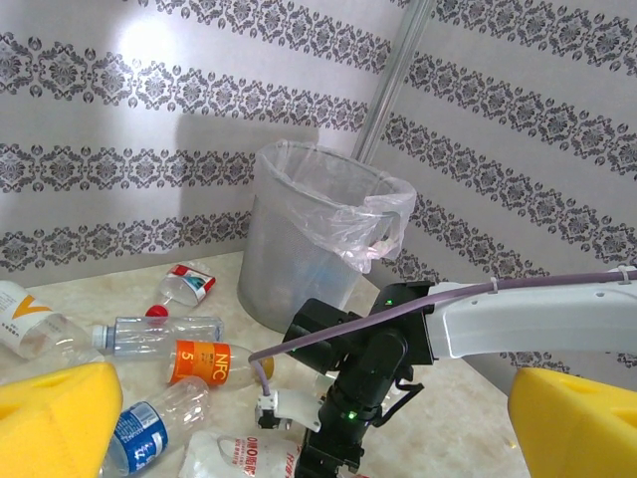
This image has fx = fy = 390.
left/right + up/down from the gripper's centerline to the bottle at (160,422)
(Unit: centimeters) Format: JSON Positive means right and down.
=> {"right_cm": -17.3, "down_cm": 30.3}
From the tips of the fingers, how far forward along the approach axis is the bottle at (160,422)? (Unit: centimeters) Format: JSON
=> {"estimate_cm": 23.4}
